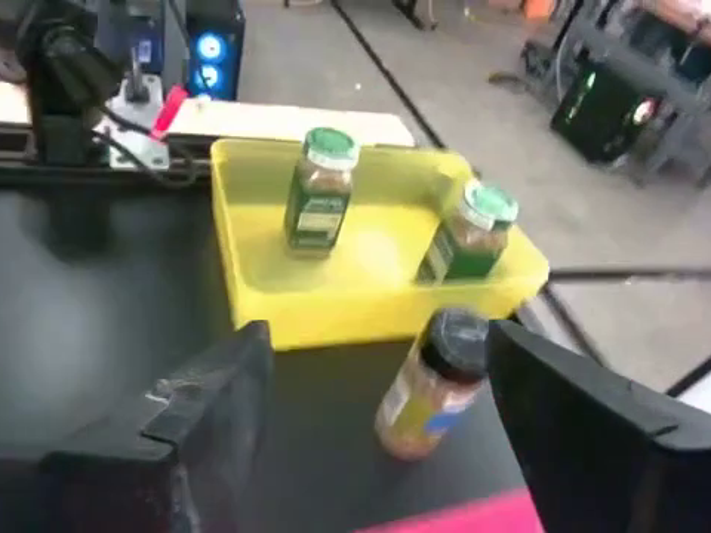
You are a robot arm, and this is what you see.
**Question:** When you look at this picture and think about how far things are from the camera, which would you say is nearer, point (628, 341) or point (489, 404)?
**Answer:** point (489, 404)

**Question:** camera to point (37, 320) distance pls
No need to be exact.
**Answer:** 1 foot

**Question:** Can you measure point (117, 117) to point (342, 107)? No need to be exact.
**Answer:** 7 feet

**Question:** How far does the camera sit from point (662, 108)? No need to be exact.
**Answer:** 9 feet

